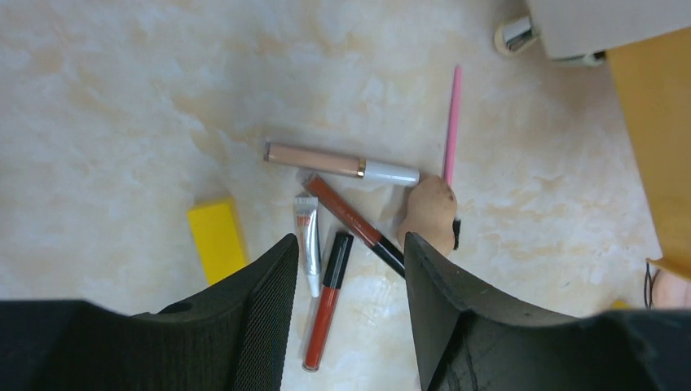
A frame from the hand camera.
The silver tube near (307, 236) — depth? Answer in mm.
Around 236 mm.
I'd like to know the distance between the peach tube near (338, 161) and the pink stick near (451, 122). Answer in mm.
I'd say 88 mm.
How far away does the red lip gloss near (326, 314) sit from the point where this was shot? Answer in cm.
I'd estimate 25.0 cm.
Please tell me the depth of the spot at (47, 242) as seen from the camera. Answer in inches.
Its depth is about 8.5 in.
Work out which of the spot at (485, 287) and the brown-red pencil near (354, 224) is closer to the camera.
I'd say the spot at (485, 287).
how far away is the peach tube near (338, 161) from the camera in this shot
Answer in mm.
About 231 mm from the camera.
